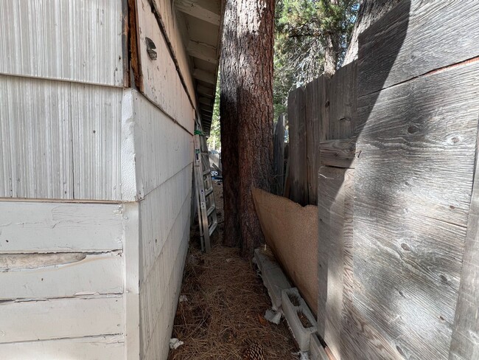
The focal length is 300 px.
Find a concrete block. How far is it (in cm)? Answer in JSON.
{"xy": [294, 316], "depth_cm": 113.7}
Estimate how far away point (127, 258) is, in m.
0.694
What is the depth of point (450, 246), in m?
0.569
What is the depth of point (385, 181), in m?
0.699
